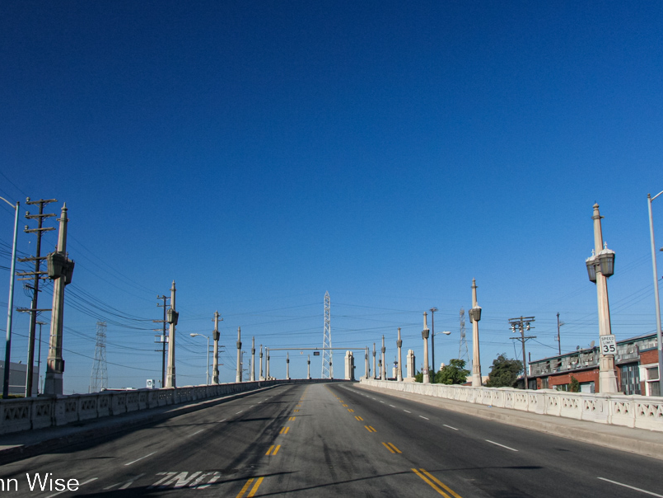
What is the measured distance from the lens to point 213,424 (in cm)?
2442

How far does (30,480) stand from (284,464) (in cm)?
541

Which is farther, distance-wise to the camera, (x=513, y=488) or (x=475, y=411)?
(x=475, y=411)

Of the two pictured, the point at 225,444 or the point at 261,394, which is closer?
the point at 225,444

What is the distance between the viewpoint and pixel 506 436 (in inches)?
769

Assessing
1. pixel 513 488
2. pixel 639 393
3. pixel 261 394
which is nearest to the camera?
pixel 513 488

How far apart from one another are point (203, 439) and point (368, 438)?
5.54 meters

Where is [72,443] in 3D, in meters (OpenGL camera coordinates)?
(-8.22, -6.20, -17.75)

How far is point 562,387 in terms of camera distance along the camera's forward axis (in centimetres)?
6490

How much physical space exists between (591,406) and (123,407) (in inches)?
864

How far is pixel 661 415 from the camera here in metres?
17.3

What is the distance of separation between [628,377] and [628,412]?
37.5 meters

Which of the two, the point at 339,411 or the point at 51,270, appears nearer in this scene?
the point at 51,270

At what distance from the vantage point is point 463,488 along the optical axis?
33.6 ft

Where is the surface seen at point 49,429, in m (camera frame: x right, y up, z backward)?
(-10.05, -6.41, -19.86)

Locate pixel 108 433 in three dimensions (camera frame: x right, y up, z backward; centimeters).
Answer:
(-836, -690, -2090)

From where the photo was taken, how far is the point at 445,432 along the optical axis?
2059 centimetres

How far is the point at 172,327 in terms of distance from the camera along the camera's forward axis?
4017 cm

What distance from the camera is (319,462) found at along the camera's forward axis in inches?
534

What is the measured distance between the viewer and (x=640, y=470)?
1240 cm

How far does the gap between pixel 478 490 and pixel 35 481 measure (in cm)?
896

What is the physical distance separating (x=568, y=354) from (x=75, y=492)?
65473mm

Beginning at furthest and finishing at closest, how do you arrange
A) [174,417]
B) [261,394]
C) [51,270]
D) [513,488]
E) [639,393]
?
[261,394] > [639,393] > [174,417] > [51,270] > [513,488]
